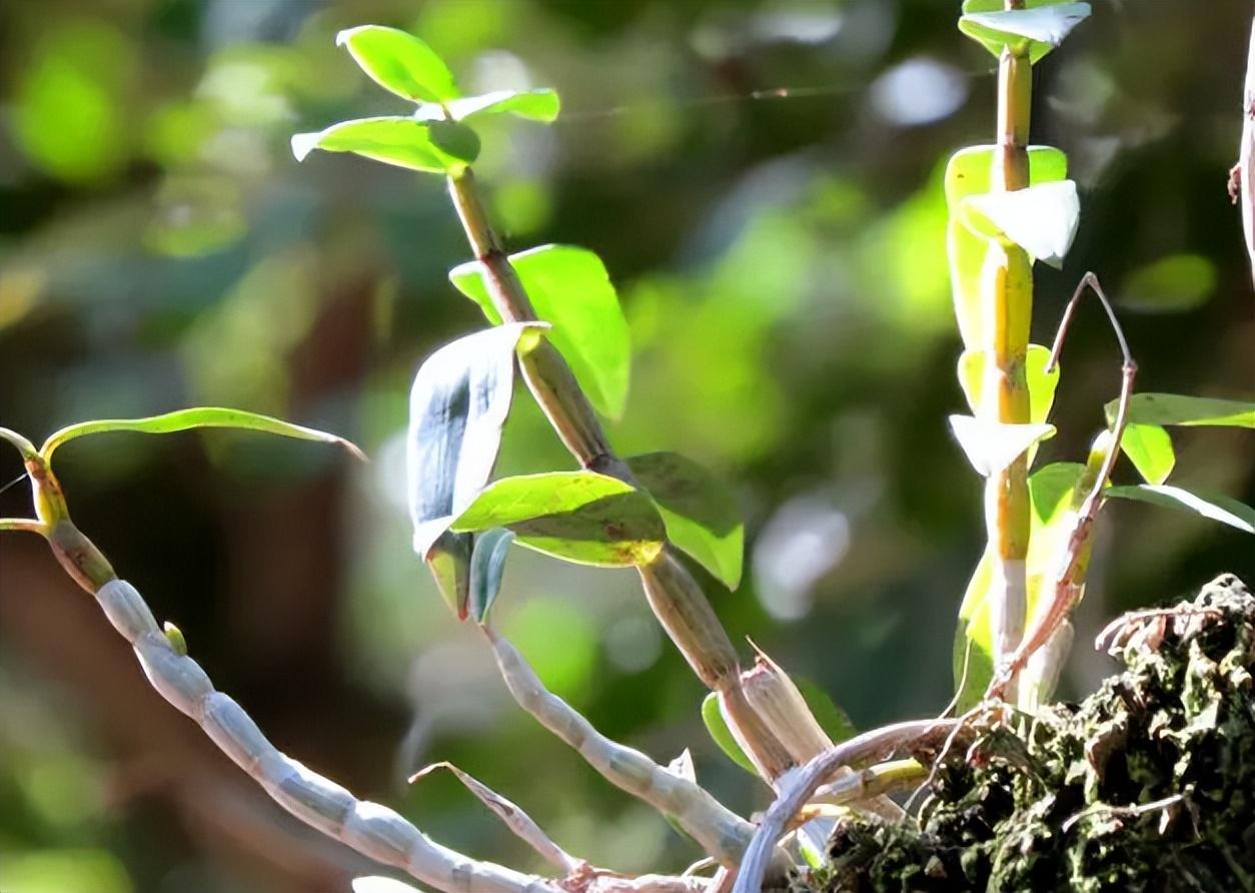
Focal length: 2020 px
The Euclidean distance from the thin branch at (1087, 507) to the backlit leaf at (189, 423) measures 5.6 inches.
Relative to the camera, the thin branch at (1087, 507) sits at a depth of 12.3 inches.
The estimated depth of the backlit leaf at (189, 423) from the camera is 12.8 inches.
